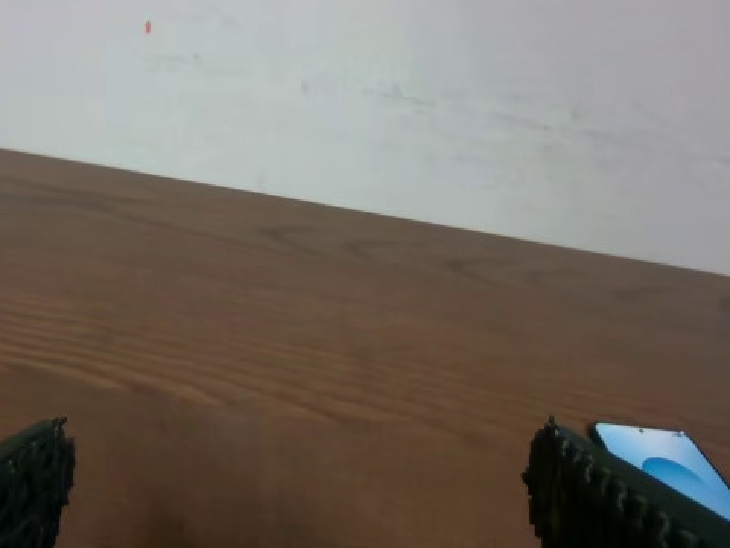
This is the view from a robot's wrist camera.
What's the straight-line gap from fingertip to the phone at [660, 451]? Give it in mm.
Measured from the fingertips, the phone at [660, 451] is 357 mm away.
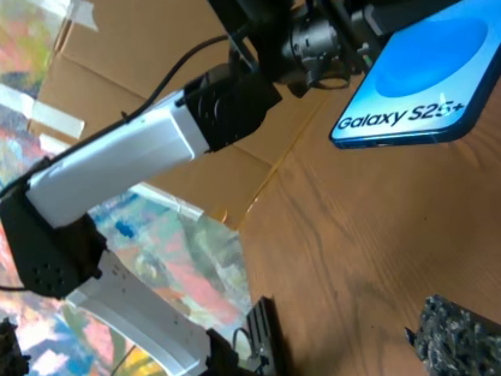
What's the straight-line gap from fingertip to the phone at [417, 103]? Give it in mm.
Measured from the fingertips, the phone at [417, 103] is 161 mm away.
